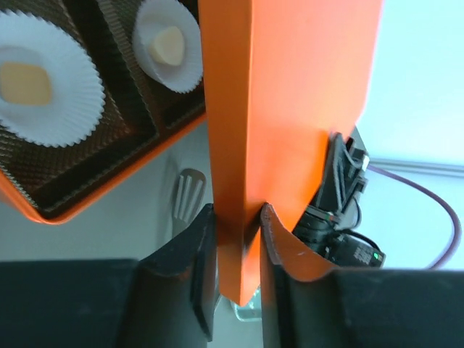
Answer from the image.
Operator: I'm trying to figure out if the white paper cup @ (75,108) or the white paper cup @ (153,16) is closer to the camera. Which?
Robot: The white paper cup @ (75,108).
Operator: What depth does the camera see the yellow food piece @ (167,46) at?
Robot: Around 9.8 inches.
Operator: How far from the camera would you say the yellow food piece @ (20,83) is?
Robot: Around 6.8 inches.
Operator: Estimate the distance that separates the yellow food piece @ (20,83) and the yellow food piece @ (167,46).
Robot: Around 4.7 inches.
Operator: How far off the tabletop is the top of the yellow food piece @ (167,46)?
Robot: Around 0.8 inches.
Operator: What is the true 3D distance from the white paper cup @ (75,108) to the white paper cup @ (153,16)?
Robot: Around 4.0 inches.
